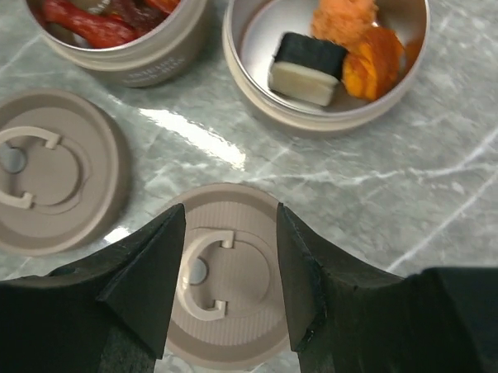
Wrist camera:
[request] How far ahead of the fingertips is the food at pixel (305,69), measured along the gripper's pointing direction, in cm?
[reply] 7.8cm.
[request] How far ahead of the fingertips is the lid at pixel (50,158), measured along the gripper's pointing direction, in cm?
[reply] 6.5cm.
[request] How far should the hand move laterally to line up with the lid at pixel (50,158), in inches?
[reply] Left 4.9in.
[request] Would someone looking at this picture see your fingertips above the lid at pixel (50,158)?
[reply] No.
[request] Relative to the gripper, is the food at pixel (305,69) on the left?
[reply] No.
